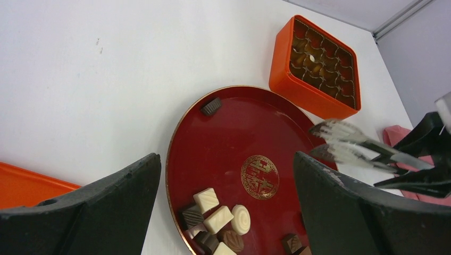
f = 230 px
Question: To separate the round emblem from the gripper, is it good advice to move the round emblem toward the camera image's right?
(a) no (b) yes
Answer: (b) yes

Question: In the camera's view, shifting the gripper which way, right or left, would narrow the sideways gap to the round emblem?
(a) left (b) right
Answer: (b) right

